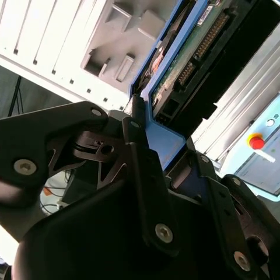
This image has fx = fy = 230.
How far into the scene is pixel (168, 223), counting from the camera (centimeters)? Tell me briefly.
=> From where the picture was taken, pixel (168, 223) is about 7.2 cm away.
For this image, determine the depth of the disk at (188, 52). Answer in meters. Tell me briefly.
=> From where the picture was taken, the disk at (188, 52) is about 0.128 m away.
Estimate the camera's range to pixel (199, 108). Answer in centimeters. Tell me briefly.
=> Pixel (199, 108) has a depth from the camera of 13.1 cm.
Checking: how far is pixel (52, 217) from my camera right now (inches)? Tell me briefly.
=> Pixel (52, 217) appears at a camera distance of 2.5 in.
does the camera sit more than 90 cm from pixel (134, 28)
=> no
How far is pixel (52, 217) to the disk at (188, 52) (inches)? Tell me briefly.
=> The Euclidean distance from pixel (52, 217) to the disk at (188, 52) measures 4.3 in.
